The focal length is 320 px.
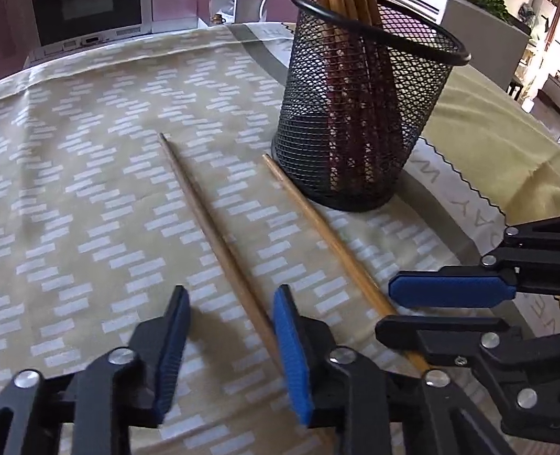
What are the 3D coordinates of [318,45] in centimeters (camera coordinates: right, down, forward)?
(1.9, -7.6, 12.0)

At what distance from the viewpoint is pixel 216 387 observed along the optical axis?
11.0cm

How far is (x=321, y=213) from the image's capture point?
0.170 meters

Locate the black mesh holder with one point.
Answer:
(364, 121)

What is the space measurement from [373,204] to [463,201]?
0.080 meters

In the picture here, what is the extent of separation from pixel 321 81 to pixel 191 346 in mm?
124

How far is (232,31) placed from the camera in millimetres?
271

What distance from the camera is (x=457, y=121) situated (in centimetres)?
27.4

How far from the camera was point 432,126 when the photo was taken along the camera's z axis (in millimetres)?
254

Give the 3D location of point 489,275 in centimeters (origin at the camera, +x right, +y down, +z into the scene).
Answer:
(9.1, 2.1, 11.7)

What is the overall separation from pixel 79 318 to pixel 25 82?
20.6 centimetres

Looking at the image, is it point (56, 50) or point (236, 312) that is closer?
point (236, 312)

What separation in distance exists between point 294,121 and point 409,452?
0.149 m

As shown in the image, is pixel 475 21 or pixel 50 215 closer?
pixel 50 215

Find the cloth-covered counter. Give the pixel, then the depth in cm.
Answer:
(30, 169), 14.6 cm

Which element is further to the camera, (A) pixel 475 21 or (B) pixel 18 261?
(A) pixel 475 21

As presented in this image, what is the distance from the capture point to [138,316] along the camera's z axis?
0.391 feet

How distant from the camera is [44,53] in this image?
1.555 m

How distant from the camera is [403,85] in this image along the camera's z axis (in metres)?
0.117
